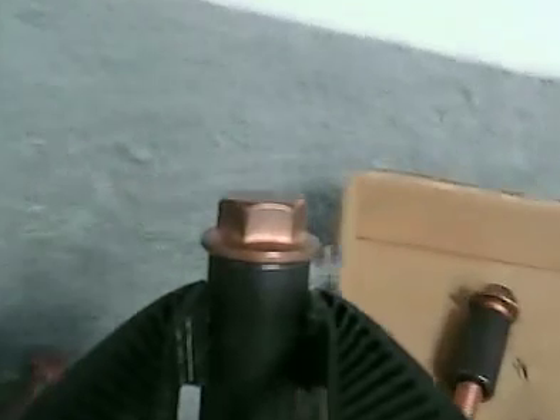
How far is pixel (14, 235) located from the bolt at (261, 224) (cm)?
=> 20.3 cm
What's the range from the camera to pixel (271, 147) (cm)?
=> 33.7 cm
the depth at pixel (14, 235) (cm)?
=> 27.8 cm
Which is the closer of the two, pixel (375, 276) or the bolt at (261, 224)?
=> The bolt at (261, 224)
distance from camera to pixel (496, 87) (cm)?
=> 40.5 cm
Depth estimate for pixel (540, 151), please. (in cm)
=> 36.5 cm
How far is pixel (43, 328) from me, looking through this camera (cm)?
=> 25.0 cm
